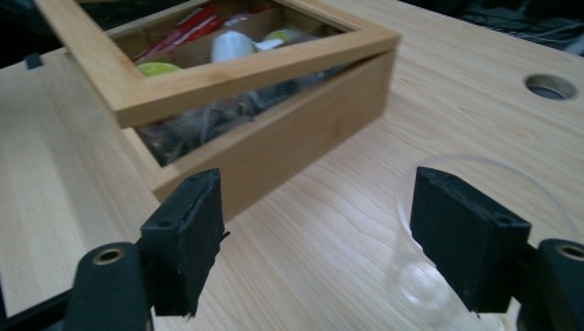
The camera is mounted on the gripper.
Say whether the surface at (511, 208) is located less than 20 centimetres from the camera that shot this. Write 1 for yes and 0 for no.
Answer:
0
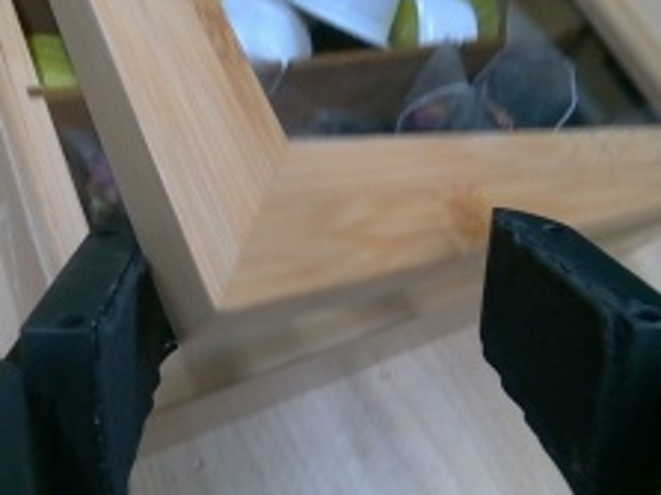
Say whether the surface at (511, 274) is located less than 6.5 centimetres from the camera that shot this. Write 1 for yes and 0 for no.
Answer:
0
